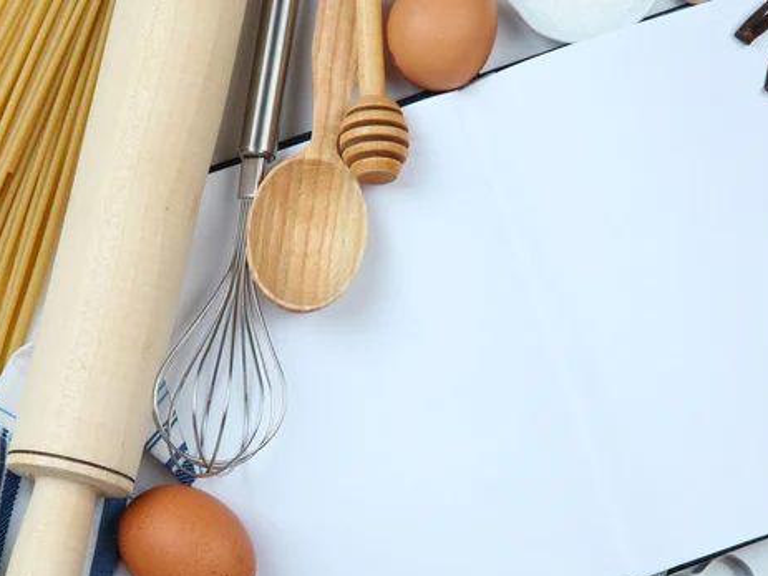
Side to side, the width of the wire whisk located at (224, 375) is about 2 inches.
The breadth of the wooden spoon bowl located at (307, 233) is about 2 inches.
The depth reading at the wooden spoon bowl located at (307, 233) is 25 inches.
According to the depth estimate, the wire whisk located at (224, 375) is 25 inches from the camera.
